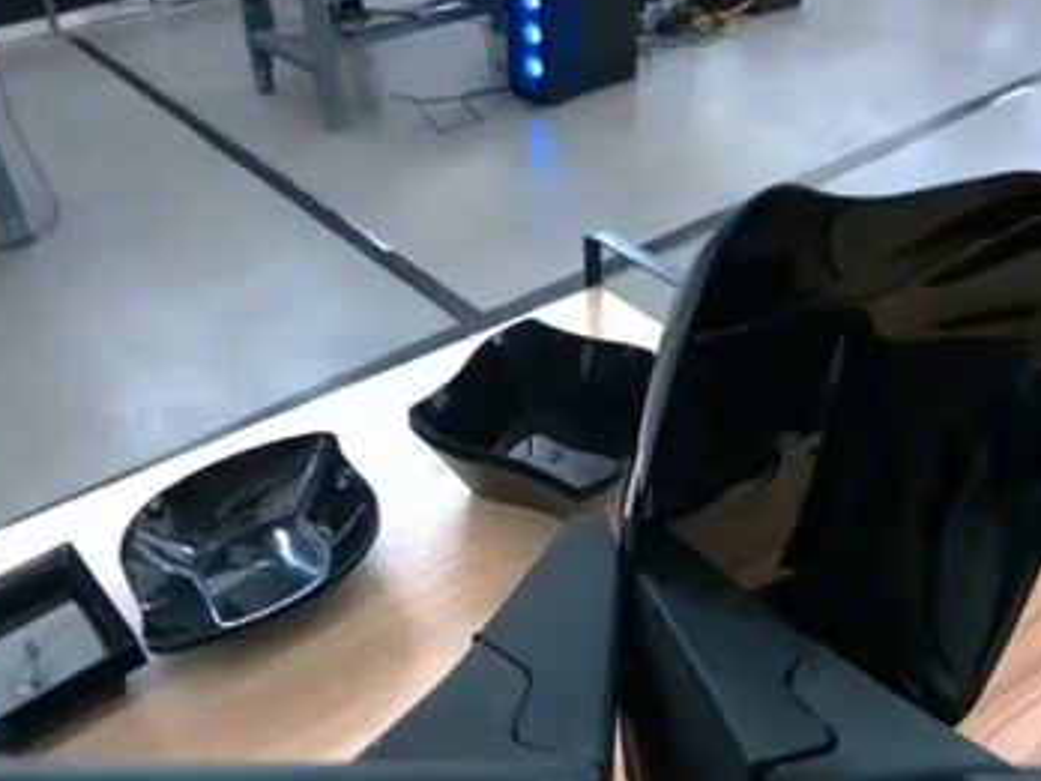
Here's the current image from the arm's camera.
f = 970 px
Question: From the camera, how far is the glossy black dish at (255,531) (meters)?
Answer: Looks like 0.360 meters.

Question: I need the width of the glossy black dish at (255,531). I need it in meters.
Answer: Looks like 0.090 meters.

